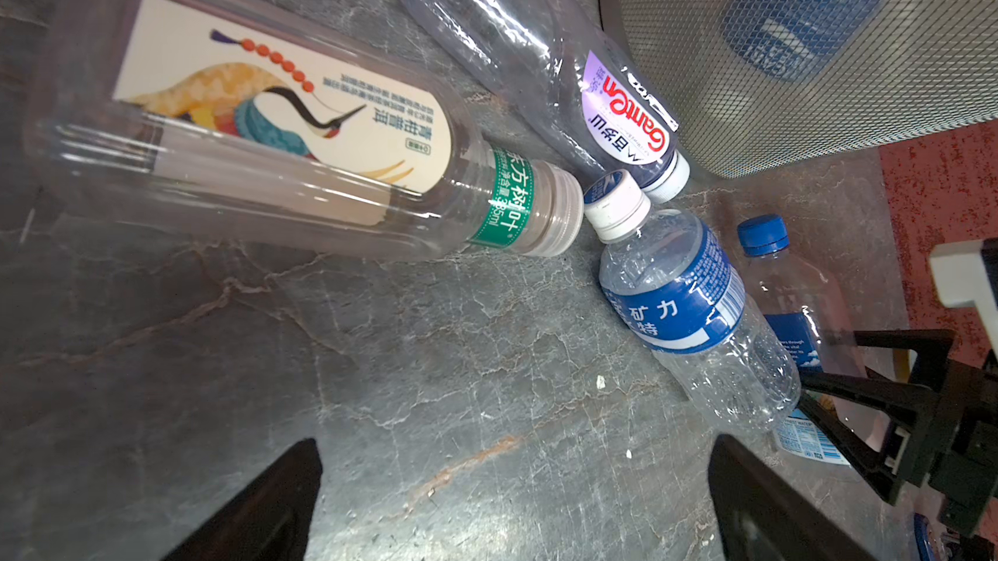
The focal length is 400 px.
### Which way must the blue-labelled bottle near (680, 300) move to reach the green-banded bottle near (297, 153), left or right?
Left

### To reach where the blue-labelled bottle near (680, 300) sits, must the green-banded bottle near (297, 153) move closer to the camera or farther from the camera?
Farther

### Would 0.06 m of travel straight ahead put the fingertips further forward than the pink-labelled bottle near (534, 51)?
No

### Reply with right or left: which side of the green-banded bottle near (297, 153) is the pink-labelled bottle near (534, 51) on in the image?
Right

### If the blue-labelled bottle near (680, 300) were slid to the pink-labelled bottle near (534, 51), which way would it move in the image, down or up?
Up

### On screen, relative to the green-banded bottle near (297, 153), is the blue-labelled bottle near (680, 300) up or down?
Down

